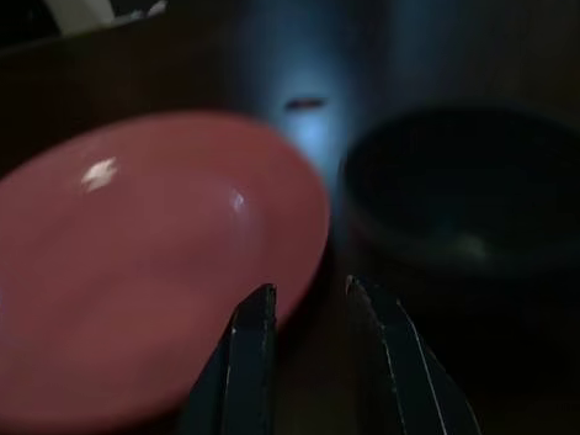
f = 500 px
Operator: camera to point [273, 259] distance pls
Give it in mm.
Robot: 220
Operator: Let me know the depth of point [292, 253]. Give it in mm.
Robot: 218
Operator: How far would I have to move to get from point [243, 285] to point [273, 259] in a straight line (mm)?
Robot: 18
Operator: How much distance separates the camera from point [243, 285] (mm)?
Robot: 217
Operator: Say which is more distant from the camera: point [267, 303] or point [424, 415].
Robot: point [267, 303]
